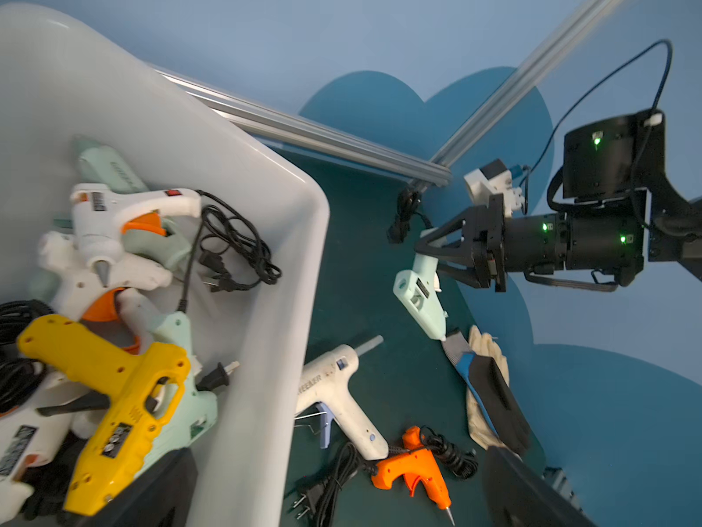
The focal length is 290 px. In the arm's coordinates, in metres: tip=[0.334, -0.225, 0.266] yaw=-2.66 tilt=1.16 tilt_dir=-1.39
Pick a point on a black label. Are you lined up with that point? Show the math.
Black label: pixel (25, 432)
Where the gripper would land, going straight down: (188, 481)
Error right in the image ≈ -0.115 m
Error up in the image ≈ 0.022 m
Image right, in the arm's axes = (cos(yaw), sin(yaw)) = (cos(-2.66), sin(-2.66)) = (-0.886, -0.463)
Image up, in the arm's axes = (-sin(yaw), cos(yaw)) = (0.463, -0.886)
Move = error right * image right + error up * image up = -0.115 * (-0.886, -0.463) + 0.022 * (0.463, -0.886) = (0.112, 0.034) m
Target = tip + move = (0.334, -0.225) + (0.112, 0.034) = (0.446, -0.191) m
Distance to move = sqrt(0.112^2 + 0.034^2) = 0.117 m
Lined up (within 0.02 m)? 0.117 >= 0.02, so no
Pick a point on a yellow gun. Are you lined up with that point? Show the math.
Yellow gun: pixel (54, 341)
Where the gripper would land, going straight down: (188, 481)
Error right in the image ≈ -0.121 m
Error up in the image ≈ 0.075 m
Image right, in the arm's axes = (cos(yaw), sin(yaw)) = (cos(-2.66), sin(-2.66)) = (-0.886, -0.463)
Image up, in the arm's axes = (-sin(yaw), cos(yaw)) = (0.463, -0.886)
Move = error right * image right + error up * image up = -0.121 * (-0.886, -0.463) + 0.075 * (0.463, -0.886) = (0.142, -0.010) m
Target = tip + move = (0.334, -0.225) + (0.142, -0.010) = (0.476, -0.235) m
Distance to move = sqrt(0.142^2 + (-0.010)^2) = 0.142 m
Lined up (within 0.02 m)? 0.142 >= 0.02, so no
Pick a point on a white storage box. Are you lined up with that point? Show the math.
White storage box: pixel (30, 81)
Where the gripper would land, going straight down: (188, 481)
Error right in the image ≈ -0.217 m
Error up in the image ≈ 0.269 m
Image right, in the arm's axes = (cos(yaw), sin(yaw)) = (cos(-2.66), sin(-2.66)) = (-0.886, -0.463)
Image up, in the arm's axes = (-sin(yaw), cos(yaw)) = (0.463, -0.886)
Move = error right * image right + error up * image up = -0.217 * (-0.886, -0.463) + 0.269 * (0.463, -0.886) = (0.317, -0.138) m
Target = tip + move = (0.334, -0.225) + (0.317, -0.138) = (0.651, -0.363) m
Distance to move = sqrt(0.317^2 + (-0.138)^2) = 0.346 m
Lined up (within 0.02 m)? 0.346 >= 0.02, so no
